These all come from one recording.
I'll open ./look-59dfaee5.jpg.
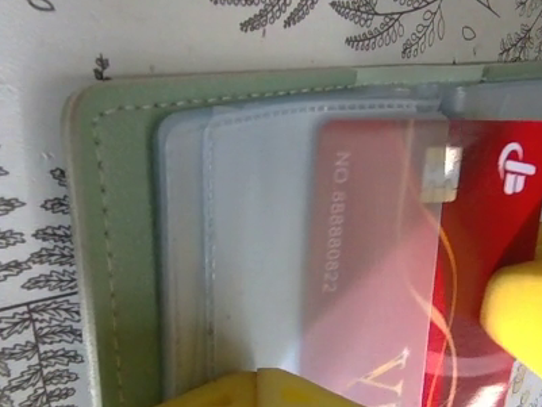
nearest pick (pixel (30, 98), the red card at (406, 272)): Pixel (30, 98)
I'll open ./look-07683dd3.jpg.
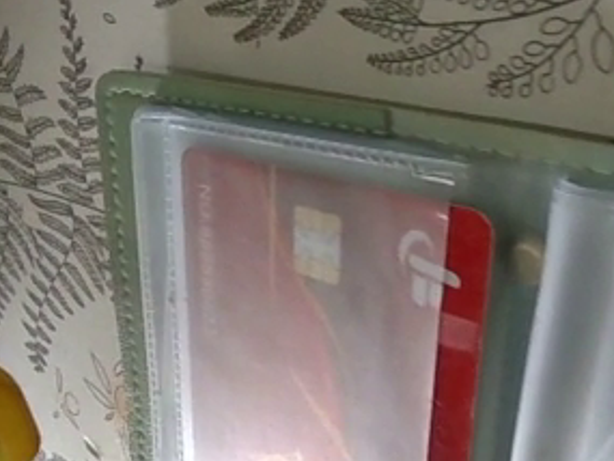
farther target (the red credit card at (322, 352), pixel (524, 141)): The red credit card at (322, 352)
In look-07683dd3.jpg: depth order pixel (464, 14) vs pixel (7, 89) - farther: Pixel (7, 89)
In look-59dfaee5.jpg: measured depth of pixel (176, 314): 0.08 m
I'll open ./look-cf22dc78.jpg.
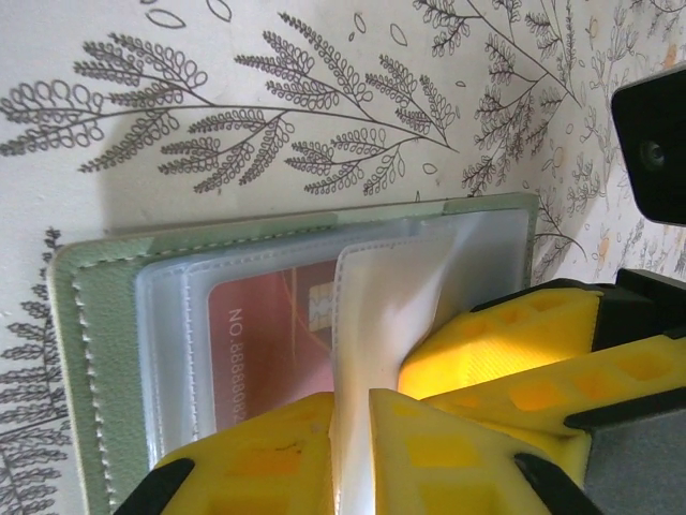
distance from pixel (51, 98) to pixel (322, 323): 0.07 m
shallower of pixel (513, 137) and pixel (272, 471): Pixel (272, 471)
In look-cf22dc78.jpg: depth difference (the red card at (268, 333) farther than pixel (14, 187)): 0.03 m
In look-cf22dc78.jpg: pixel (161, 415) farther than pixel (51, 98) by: 0.02 m
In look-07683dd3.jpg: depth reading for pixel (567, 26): 0.10 m
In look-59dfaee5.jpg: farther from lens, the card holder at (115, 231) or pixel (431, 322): Pixel (431, 322)
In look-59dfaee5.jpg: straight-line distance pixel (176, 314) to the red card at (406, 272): 0.06 m
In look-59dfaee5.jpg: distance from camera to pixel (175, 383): 0.08 m
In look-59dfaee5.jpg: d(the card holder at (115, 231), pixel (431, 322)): 0.08 m
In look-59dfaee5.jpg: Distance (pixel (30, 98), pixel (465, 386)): 0.12 m
